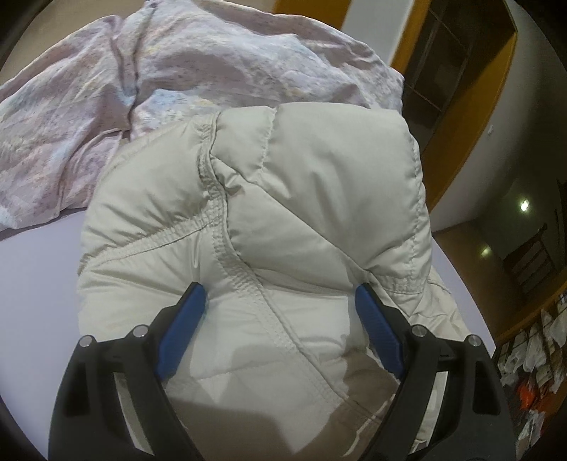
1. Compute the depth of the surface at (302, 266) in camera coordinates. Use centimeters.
Depth: 11.1 cm.
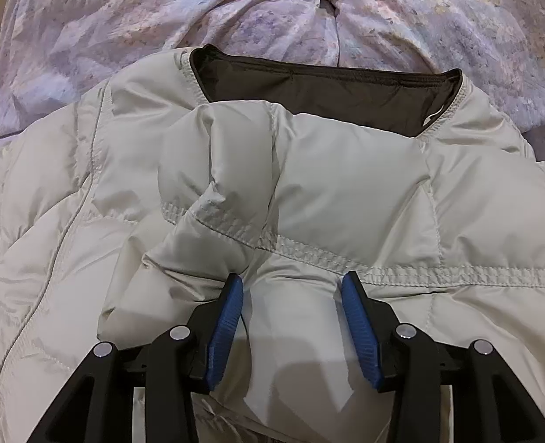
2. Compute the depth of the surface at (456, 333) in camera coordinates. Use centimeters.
Depth: 10.4 cm.
